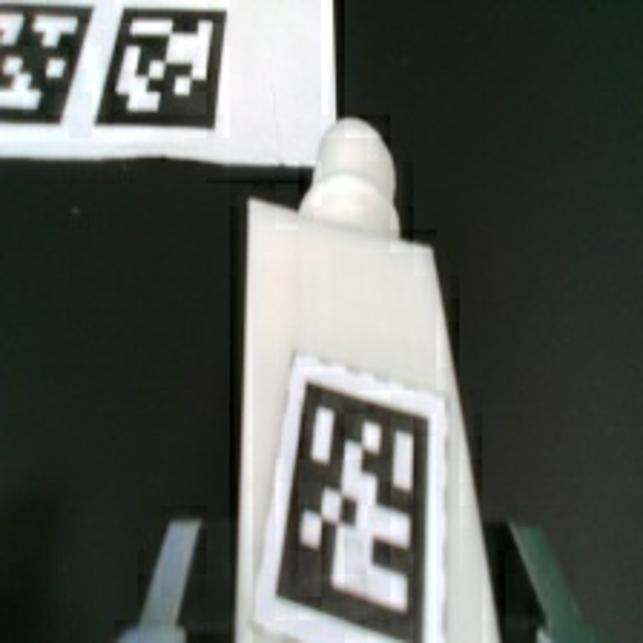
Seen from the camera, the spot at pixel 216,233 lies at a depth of 0.166 m.
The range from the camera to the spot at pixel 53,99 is 0.188 m.
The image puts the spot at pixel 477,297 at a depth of 0.161 m.
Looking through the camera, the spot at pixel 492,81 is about 0.205 m away.
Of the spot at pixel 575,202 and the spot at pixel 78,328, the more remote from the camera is the spot at pixel 575,202.
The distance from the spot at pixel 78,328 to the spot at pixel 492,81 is 0.177 m.
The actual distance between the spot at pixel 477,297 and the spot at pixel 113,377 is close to 0.123 m.
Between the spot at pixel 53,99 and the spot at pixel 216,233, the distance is 0.083 m.
